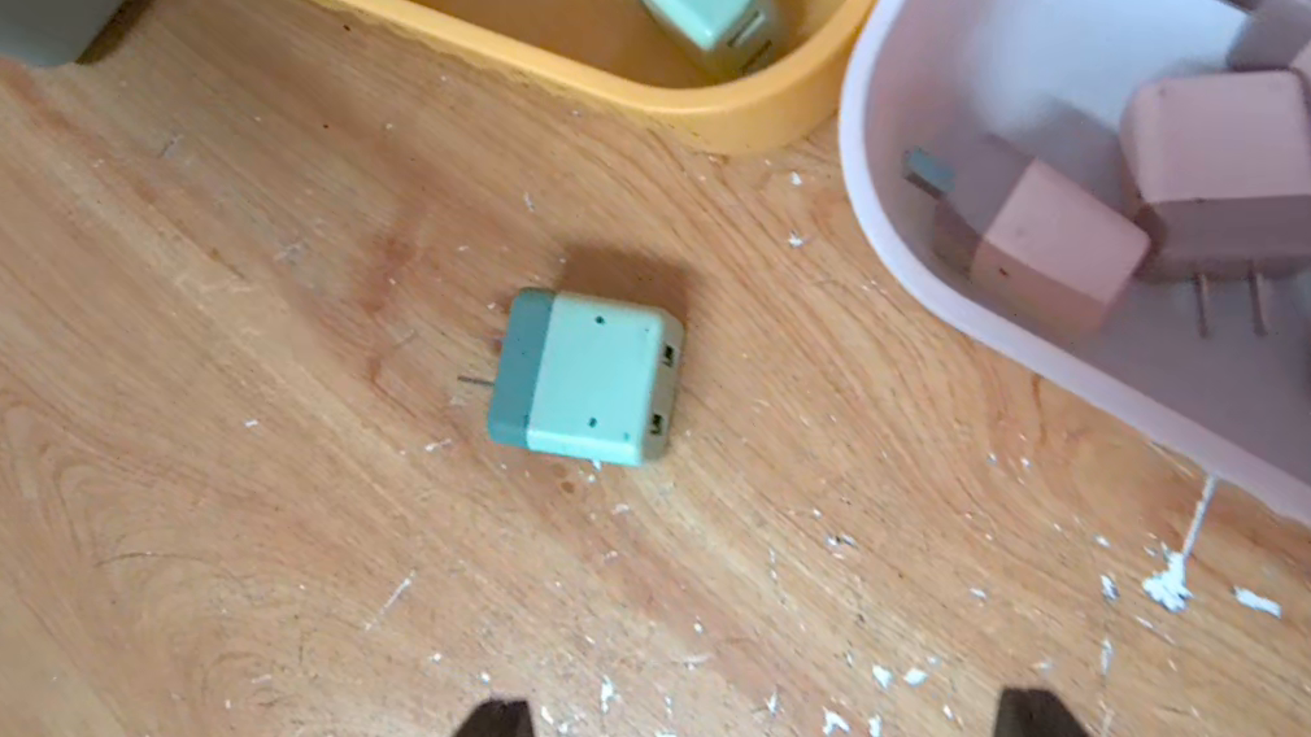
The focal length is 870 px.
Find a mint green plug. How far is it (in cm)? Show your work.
Pixel: (586, 375)
Edge pixels: (500, 363), (674, 394)
Size in pixels = √((674 − 500)² + (394 − 363)²) = 177 px
Real size ≈ 4.9 cm
Depth = focal length × real size / size in pixels = 870 × 4.9 / 177 = 24.1 cm
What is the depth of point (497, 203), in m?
0.29
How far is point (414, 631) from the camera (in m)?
0.26
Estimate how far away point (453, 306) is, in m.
0.28
